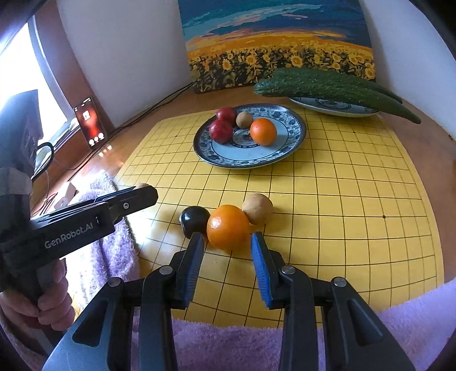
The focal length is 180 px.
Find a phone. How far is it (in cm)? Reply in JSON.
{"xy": [92, 129], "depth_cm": 39.0}
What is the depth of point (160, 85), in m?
0.45
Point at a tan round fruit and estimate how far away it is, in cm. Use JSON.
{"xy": [257, 206], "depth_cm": 13.5}
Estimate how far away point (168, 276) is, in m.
0.07
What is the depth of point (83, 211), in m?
0.07
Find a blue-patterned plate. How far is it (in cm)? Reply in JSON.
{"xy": [241, 152], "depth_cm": 20.8}
